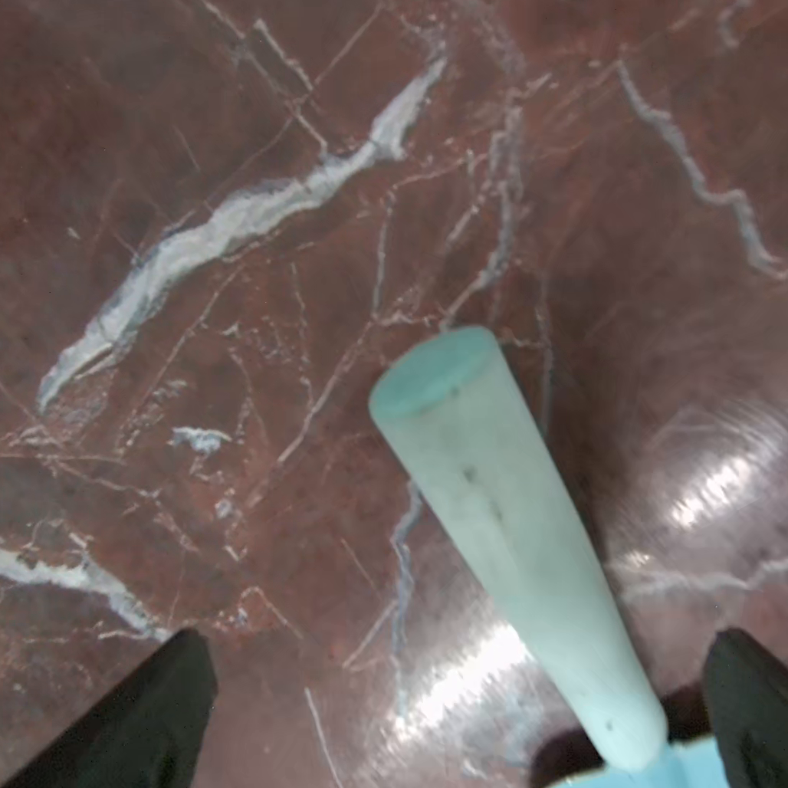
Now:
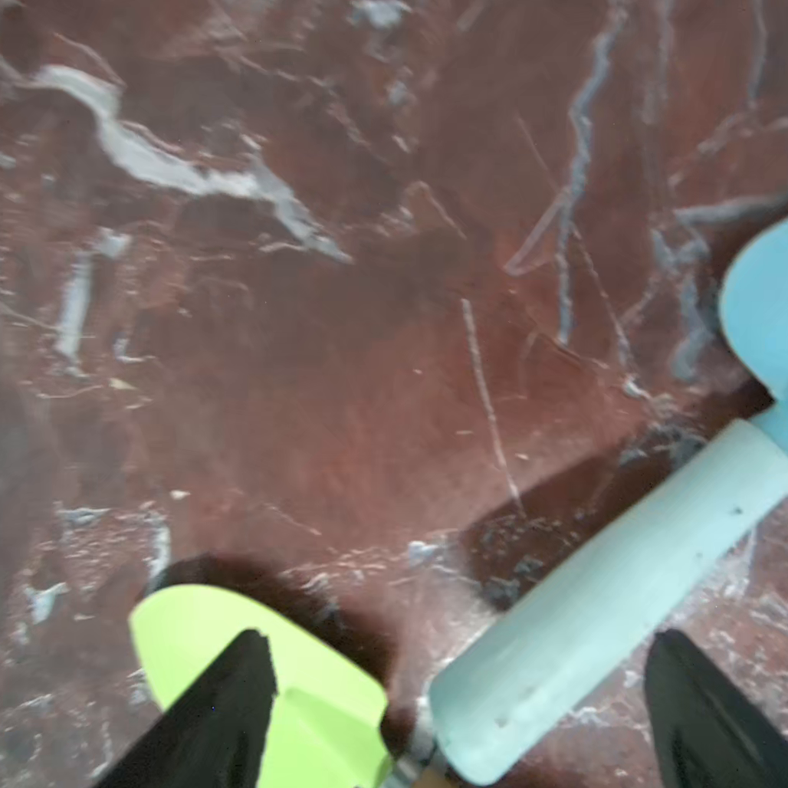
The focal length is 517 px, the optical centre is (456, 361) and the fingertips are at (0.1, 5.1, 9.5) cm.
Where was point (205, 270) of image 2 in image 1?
[39, 651]
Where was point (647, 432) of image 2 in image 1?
out of view
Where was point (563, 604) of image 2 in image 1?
out of view
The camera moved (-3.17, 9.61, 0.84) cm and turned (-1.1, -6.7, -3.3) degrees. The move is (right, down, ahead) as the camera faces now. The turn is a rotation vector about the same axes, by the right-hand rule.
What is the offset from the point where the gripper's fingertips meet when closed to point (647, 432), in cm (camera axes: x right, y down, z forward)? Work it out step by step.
In image 1: out of view, so can't triangulate
Depth: about 13.7 cm
Right of the camera = (x - centre x) * depth / focal length = (647 - 456) * 13.7 / 517 = 5.1 cm
Down from the camera = (y - centre y) * depth / focal length = (432 - 361) * 13.7 / 517 = 1.9 cm
Offset = (right, down, depth) - fingertips = (5.1, 1.9, 13.7) - (0.1, 5.1, 9.5) = (5.0, -3.2, 4.2) cm
Would closing now pinch that exact spot? no
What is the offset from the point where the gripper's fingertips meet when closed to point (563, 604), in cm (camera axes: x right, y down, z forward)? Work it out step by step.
In image 1: out of view, so can't triangulate
Depth: about 12.3 cm
Right of the camera: about 2.6 cm
Down from the camera: about 5.4 cm
Offset = (right, down, depth) - fingertips = (2.6, 5.4, 12.3) - (0.1, 5.1, 9.5) = (2.5, 0.3, 2.8) cm
Would closing now pinch that exact spot? no
